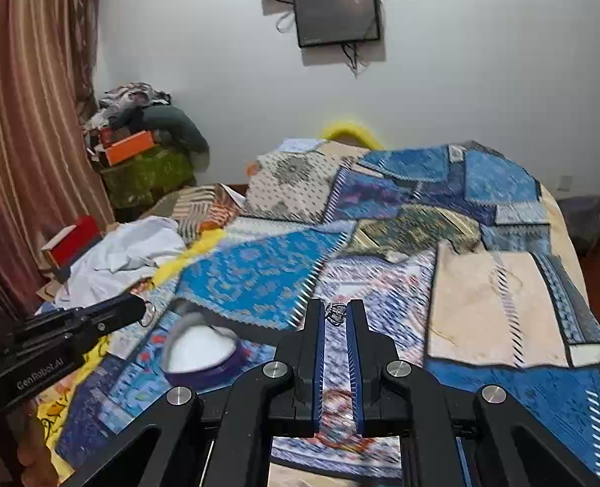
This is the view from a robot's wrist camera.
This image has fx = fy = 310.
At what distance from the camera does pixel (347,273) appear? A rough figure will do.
429 mm or so.

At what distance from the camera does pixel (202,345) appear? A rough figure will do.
345 mm or so.

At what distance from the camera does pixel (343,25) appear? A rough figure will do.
1133 mm or so.

